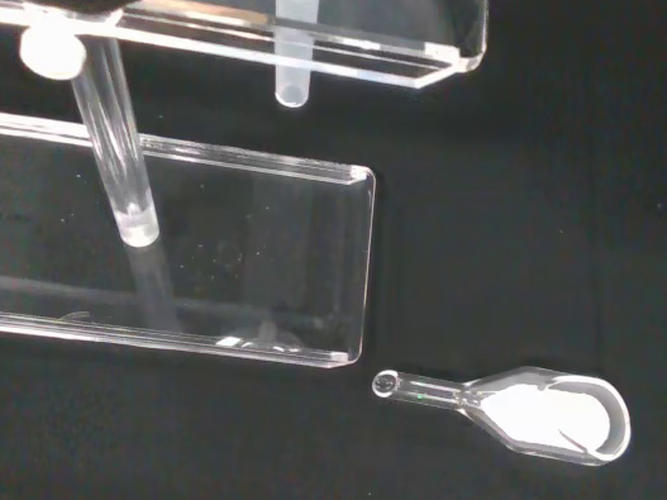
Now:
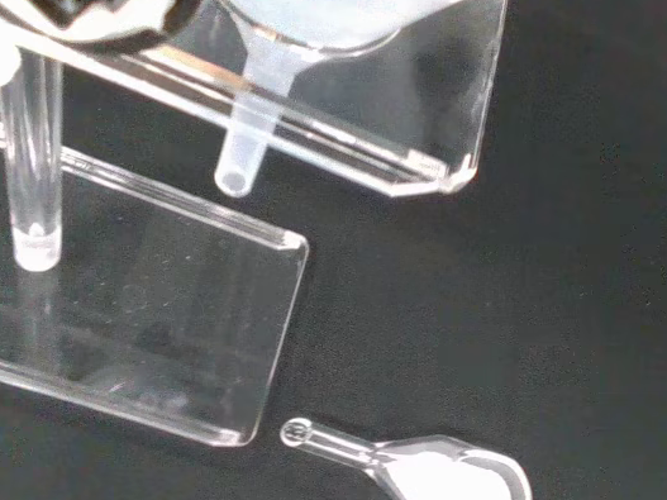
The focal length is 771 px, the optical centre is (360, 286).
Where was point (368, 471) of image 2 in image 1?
[461, 410]
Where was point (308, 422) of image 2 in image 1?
[396, 372]
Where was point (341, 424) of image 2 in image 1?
[429, 370]
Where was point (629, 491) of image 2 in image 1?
out of view
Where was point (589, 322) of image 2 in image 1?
out of view
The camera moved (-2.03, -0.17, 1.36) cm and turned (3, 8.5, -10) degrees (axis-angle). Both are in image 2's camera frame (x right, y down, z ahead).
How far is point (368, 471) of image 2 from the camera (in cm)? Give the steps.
In image 1: (461, 410)
Lens distortion: small
Corrected for the turn = (461, 410) rotated by (-3, -8.5, 10) degrees = (320, 457)
Shift in x = 320 - 368 = -48 px
Pixels from centre = 320 - 360 = -40 px
Depth = (focal length · move right - pixels from centre · move ahead) / shift = (771 · (-2.03) - (-40) · 1.36) / (-48) = (-1565.13 - (-54.4)) / (-48) = -1510.73 / (-48) = 31.5 cm
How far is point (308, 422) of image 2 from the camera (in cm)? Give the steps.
In image 1: (396, 372)
Lens distortion: small
Corrected for the turn = (396, 372) rotated by (-3, -8.5, 10) degrees = (262, 409)
Shift in x = 262 - 308 = -46 px
Pixels from centre = 262 - 360 = -98 px
Depth = (focal length · move right - pixels from centre · move ahead) / shift = (771 · (-2.03) - (-98) · 1.36) / (-46) = (-1565.13 - (-133.28)) / (-46) = -1431.85 / (-46) = 31.1 cm
